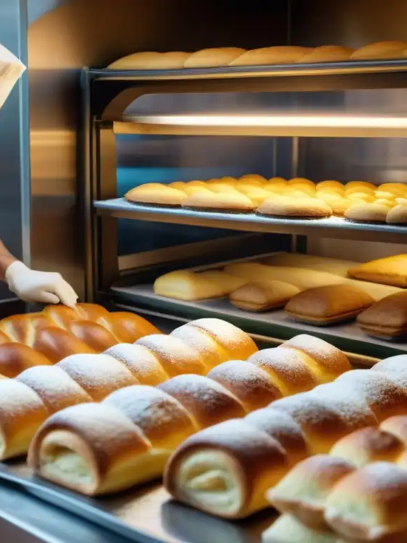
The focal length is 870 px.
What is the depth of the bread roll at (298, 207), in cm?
236.7
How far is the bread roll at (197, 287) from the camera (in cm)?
276.2
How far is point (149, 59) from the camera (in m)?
2.734
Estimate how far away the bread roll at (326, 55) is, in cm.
240.2
